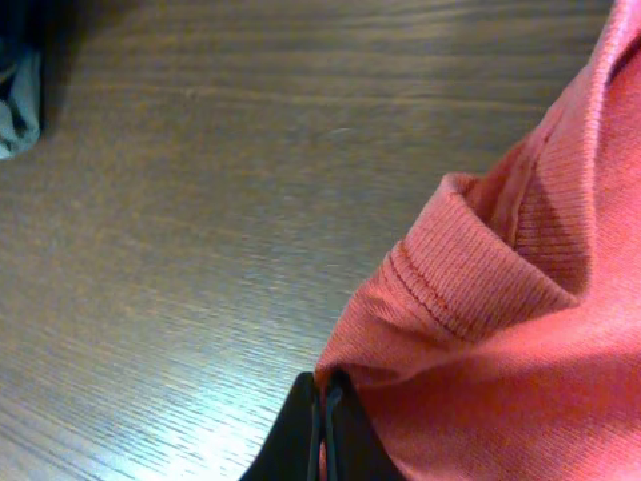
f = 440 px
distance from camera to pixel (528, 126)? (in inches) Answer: The camera is 4.7 inches from pixel (528, 126).
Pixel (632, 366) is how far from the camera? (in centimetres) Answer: Depth: 10.1 centimetres.
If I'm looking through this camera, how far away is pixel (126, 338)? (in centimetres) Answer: 18.7 centimetres.
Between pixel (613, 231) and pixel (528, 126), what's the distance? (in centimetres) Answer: About 3.6 centimetres, straight-line.
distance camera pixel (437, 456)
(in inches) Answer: That's 4.6 inches.
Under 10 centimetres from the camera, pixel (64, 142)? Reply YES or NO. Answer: NO
